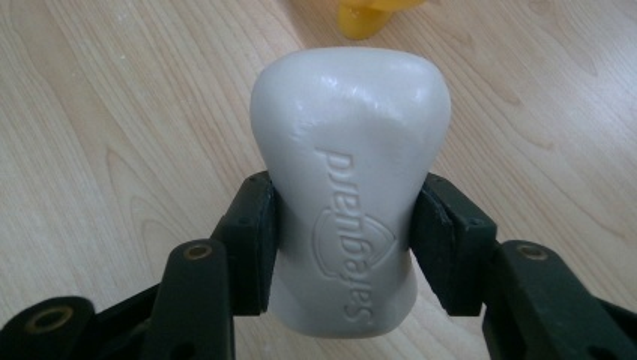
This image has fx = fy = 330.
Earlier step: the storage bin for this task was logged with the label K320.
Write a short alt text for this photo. A black gripper holds a white bar of Safeguard soap above a wood-grain surface.
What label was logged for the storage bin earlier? The storage bin was logged with the label K320.
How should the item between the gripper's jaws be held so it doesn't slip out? Firmly at its narrow waist
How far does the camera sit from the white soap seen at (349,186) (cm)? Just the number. 7.7
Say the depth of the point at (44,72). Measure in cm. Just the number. 19.1
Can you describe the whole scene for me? Two black gripper fingers are closed around a white, waisted bar of soap with the word Safeguard moulded into it. Below is a pale wood-grain surface, and part of a yellow object shows at the top edge.
